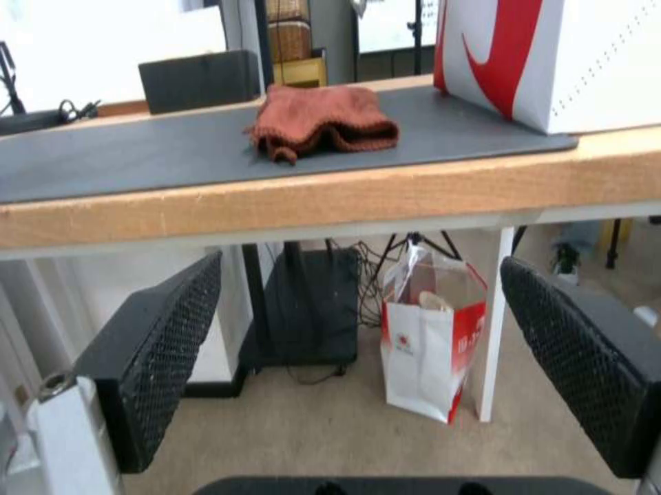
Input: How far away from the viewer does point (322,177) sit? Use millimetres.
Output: Close to 207 mm.
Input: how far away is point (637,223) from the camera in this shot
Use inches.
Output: Somewhere near 66.5 in.
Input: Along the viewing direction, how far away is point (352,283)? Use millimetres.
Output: Looks like 1413 mm.
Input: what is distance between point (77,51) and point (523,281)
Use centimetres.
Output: About 107.5 cm.
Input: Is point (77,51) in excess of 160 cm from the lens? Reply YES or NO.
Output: NO
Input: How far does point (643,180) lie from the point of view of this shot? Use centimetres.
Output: 18.7 cm, roughly.
